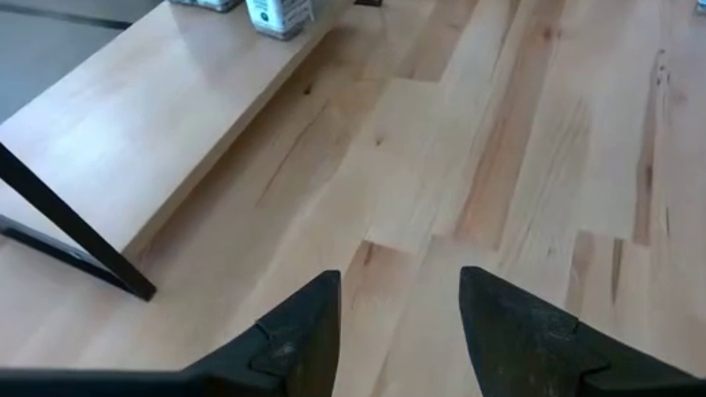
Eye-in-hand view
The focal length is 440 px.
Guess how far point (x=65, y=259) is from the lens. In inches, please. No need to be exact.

Its depth is about 12 inches.

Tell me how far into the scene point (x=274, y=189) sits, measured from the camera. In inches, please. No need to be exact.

It's 13 inches away.

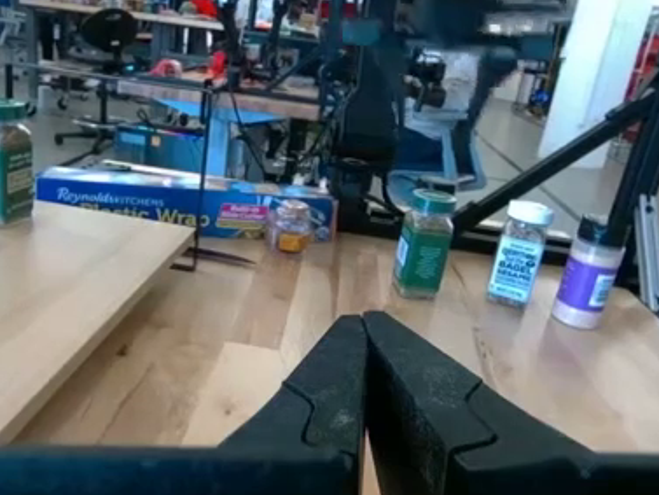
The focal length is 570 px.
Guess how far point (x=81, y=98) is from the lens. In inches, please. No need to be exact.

Its depth is about 155 inches.

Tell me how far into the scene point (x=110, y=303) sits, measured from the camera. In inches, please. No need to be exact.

It's 16 inches away.

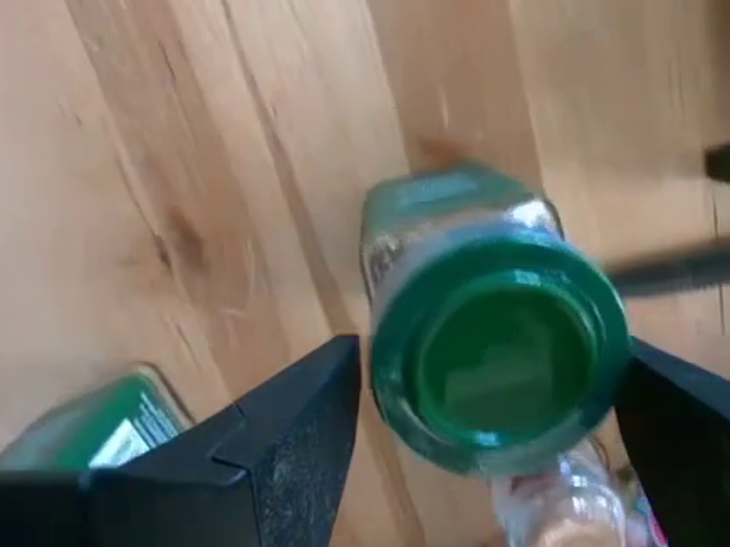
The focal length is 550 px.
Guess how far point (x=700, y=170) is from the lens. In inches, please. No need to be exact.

Its depth is about 7 inches.

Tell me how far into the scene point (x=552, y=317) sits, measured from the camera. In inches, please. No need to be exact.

It's 3 inches away.

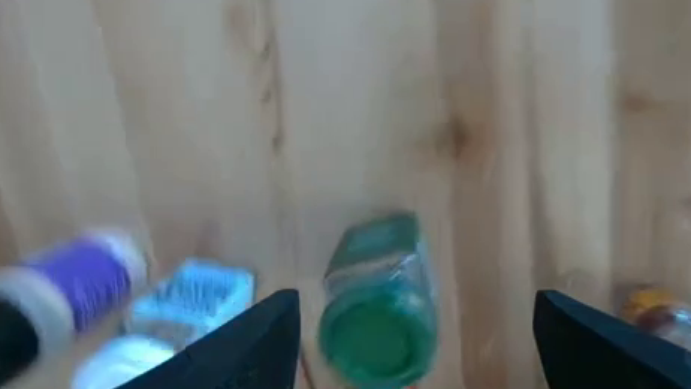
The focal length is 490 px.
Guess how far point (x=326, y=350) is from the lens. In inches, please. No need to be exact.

Its depth is about 7 inches.

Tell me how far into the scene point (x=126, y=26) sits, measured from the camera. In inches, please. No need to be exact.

It's 11 inches away.

